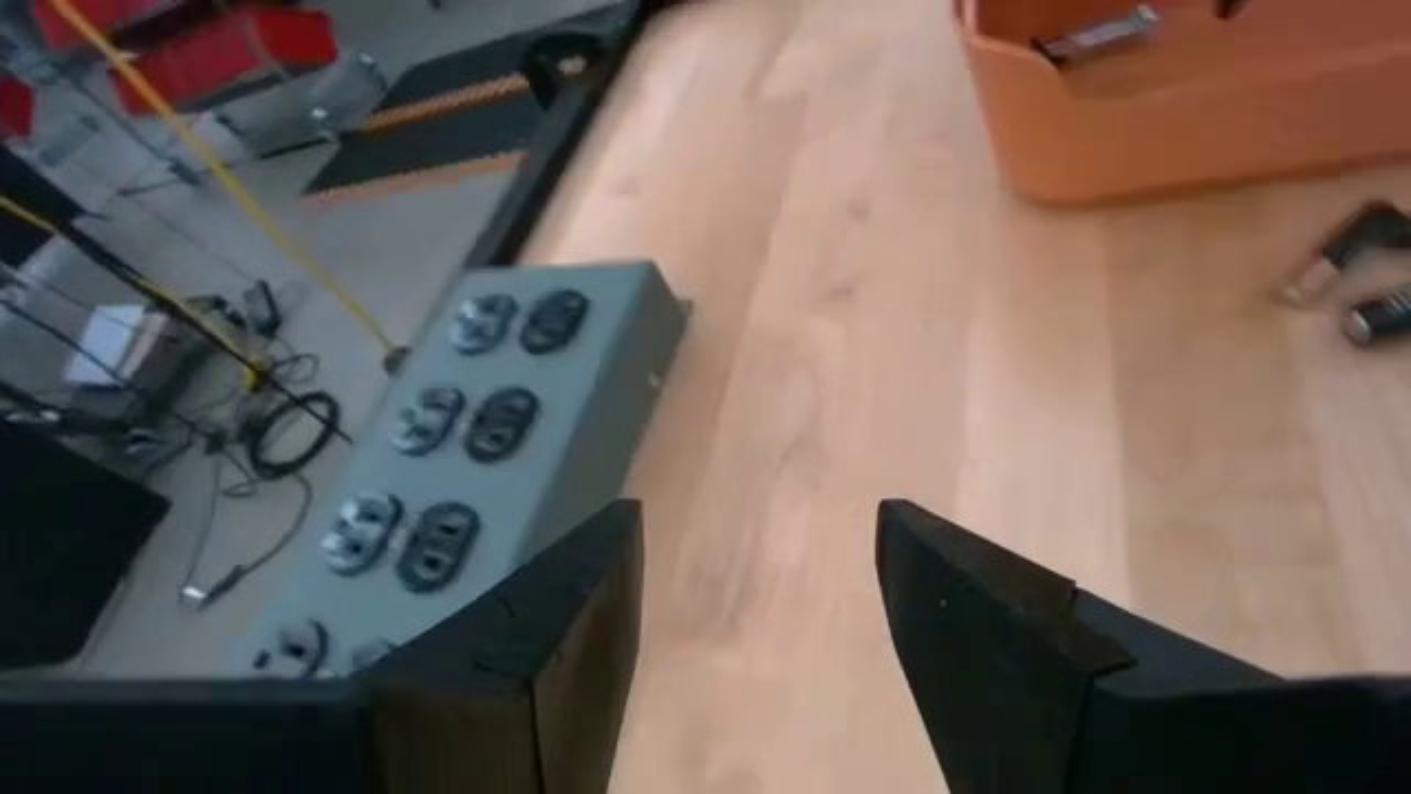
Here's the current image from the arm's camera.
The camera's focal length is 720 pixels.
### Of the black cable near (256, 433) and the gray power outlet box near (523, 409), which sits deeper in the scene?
The black cable.

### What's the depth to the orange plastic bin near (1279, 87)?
Around 20.7 cm.

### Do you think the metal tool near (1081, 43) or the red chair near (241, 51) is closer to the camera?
The metal tool.

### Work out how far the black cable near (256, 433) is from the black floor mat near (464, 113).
Around 151.3 cm.

